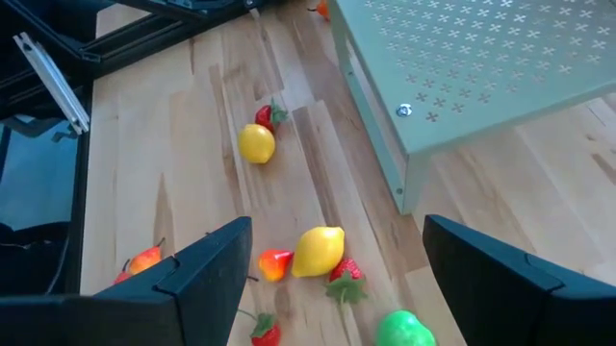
direction to move the green fruit located at 402,330 to reach the round yellow fruit located at 256,144, left or right: left
Sliding the lemon located at 320,251 over to the round yellow fruit located at 256,144 would move it in the image in this vertical direction: up.
Vertical direction of the round yellow fruit located at 256,144 from the green fruit located at 402,330 in the frame: up
